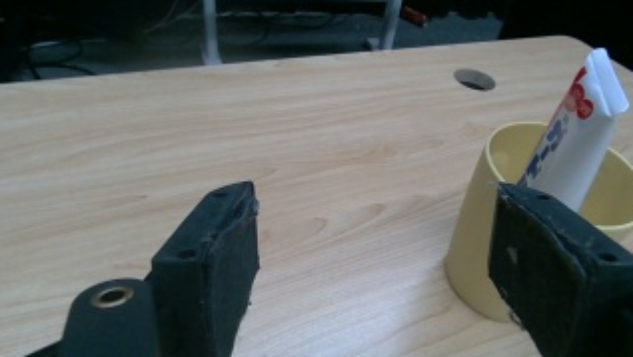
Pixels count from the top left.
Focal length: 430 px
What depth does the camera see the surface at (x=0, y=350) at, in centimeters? 23
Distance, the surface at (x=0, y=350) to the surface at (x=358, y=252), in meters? 0.21
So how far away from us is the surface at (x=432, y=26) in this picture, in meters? 2.21
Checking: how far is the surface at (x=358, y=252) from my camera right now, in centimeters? 30
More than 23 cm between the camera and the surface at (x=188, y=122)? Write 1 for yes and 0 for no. 1
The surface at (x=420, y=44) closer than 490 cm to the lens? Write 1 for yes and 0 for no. 1
